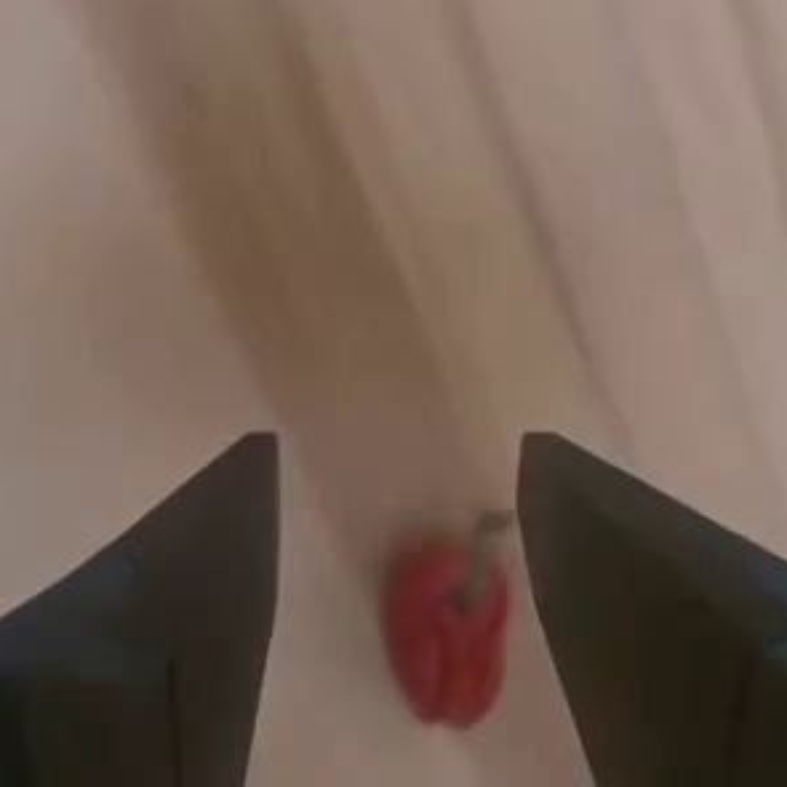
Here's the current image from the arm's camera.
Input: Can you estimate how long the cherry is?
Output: 33 mm.
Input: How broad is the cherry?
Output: 21 mm.
